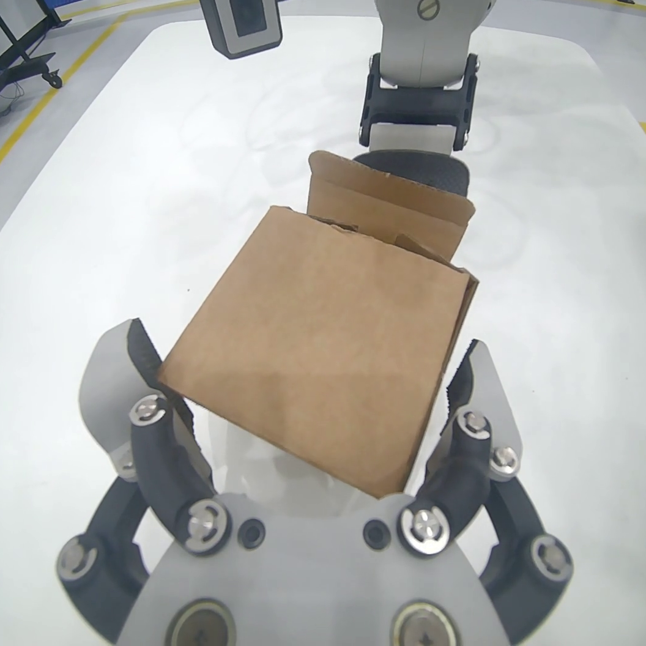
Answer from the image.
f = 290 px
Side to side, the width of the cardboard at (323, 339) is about 0.088 m.
